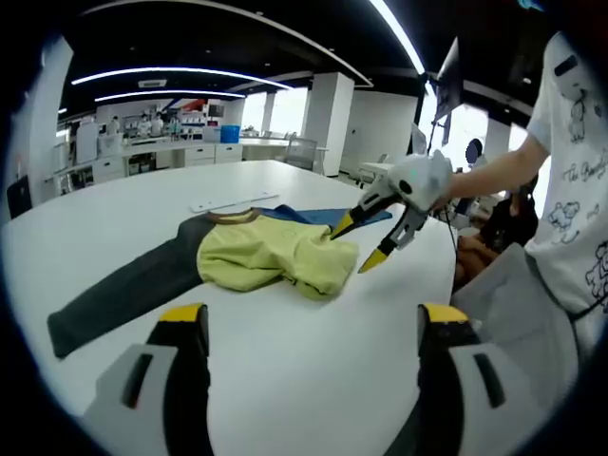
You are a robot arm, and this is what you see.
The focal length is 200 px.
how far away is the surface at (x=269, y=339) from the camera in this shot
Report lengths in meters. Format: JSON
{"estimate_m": 0.205}
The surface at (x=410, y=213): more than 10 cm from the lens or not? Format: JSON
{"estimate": true}
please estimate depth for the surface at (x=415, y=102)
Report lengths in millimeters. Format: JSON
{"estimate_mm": 3845}
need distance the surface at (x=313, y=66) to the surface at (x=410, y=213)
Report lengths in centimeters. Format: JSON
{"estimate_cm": 496.1}
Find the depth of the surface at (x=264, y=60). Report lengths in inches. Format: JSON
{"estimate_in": 133.8}
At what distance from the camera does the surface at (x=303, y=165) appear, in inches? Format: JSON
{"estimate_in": 116.2}
